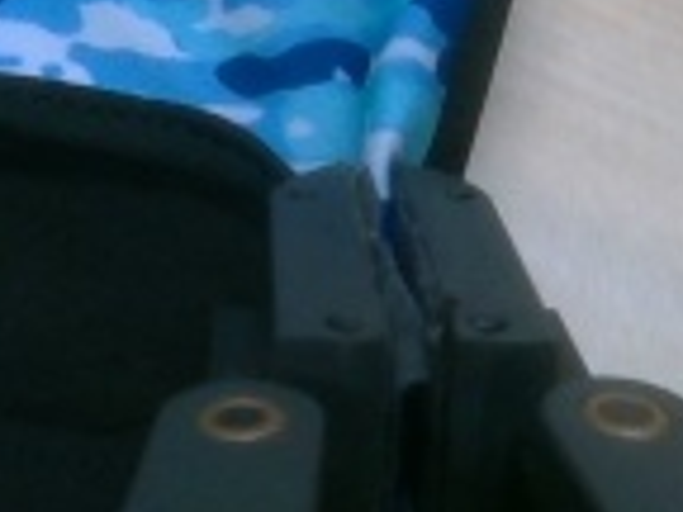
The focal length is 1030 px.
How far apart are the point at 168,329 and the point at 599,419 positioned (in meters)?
0.044

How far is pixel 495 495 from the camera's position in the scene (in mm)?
76

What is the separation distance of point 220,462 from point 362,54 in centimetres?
5.7

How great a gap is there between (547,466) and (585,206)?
0.065 m

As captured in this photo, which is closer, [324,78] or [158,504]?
[158,504]

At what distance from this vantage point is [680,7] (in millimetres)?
137

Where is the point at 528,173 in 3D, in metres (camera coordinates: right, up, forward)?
(0.023, 0.010, 0.129)

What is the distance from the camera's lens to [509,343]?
0.242ft

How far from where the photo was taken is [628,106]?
0.132m

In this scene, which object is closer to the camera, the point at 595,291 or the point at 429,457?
the point at 429,457

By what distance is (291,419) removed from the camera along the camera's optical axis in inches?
2.70

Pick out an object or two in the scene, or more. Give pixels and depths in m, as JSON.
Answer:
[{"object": "blue camouflage glove", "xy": [101, 40], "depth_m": 0.111}]

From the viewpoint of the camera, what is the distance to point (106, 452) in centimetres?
9.5

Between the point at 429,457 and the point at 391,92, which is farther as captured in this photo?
the point at 391,92

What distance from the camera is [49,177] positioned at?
0.101m

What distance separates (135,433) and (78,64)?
40mm

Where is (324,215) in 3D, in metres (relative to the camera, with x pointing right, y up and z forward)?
(-0.002, 0.004, 0.089)

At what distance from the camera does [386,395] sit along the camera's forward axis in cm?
7.5
